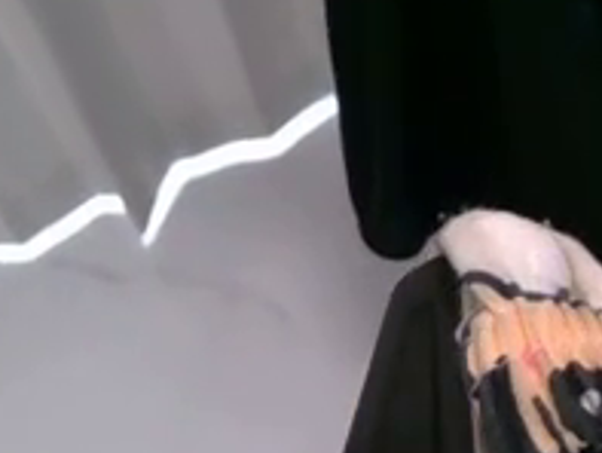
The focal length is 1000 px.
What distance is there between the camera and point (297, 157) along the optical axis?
1.576m

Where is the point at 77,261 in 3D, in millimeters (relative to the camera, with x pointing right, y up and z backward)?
(-332, -56, -1528)

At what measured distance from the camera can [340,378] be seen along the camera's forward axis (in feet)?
4.218

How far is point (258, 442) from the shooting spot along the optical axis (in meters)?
1.250

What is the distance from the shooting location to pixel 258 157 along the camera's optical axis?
1590 mm

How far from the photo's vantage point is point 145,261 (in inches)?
59.06

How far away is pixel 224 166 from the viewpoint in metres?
1.591

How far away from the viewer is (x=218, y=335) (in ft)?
4.527

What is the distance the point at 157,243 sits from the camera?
4.981ft

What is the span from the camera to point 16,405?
1370 mm

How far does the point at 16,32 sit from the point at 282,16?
1.220 feet

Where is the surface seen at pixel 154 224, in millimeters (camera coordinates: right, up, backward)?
(-220, -1, -1540)

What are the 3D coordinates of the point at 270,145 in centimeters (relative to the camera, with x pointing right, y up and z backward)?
(-4.6, 12.4, -159.5)

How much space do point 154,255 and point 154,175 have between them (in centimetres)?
13.6

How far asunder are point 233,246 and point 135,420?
305 millimetres
